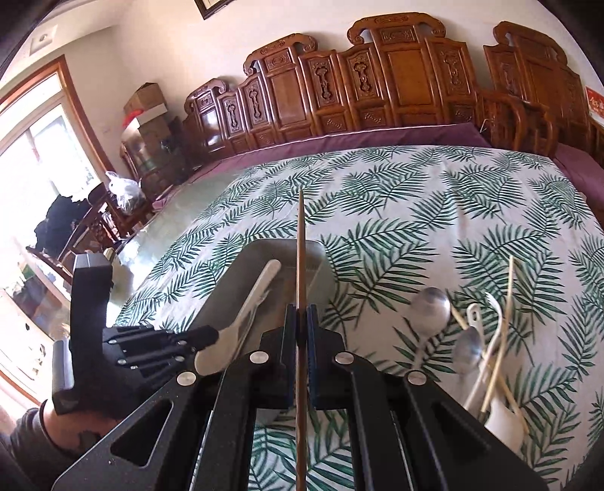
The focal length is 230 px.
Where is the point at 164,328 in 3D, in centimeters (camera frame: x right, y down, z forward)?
(-22.4, 12.0, 32.2)

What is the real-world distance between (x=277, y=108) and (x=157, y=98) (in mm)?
1282

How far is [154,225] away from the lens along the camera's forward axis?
730 millimetres

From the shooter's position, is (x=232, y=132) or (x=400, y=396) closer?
(x=400, y=396)

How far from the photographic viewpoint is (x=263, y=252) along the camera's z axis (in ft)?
1.034

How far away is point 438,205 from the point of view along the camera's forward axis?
31.7 cm

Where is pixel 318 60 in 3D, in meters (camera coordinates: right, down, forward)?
(0.096, -1.058, 0.936)

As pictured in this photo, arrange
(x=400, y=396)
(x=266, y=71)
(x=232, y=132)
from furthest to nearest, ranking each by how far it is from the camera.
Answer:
(x=232, y=132), (x=266, y=71), (x=400, y=396)

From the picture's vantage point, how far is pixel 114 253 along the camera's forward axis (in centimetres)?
57.9

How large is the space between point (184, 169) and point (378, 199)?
1793mm

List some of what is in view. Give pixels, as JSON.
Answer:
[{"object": "slim brown wooden chopstick", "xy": [301, 242]}]

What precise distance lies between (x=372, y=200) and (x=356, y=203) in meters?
0.028

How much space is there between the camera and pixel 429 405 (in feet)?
0.169

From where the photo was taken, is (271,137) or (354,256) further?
(271,137)

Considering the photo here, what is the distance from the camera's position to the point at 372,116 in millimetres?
1004

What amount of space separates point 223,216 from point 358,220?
0.332m

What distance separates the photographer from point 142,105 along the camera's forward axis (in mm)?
1341

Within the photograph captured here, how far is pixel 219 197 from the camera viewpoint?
64.9 centimetres
